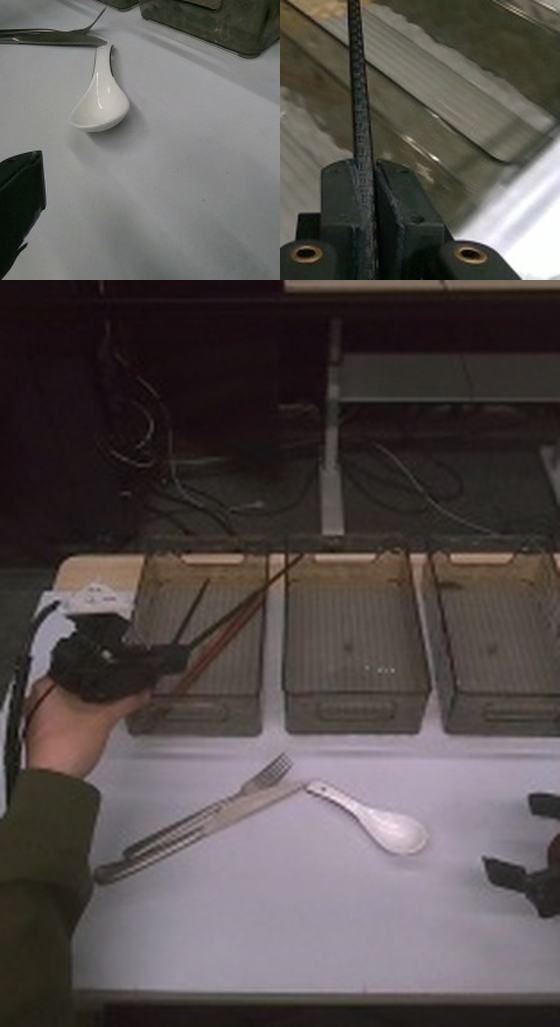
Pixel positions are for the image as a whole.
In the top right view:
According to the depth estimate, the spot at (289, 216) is 8.9 inches from the camera.
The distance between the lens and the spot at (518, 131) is 13.8 inches.
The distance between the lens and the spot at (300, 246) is 2.7 inches.
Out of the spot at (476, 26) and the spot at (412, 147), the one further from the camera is the spot at (476, 26).
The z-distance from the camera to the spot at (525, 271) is 10.1 inches.
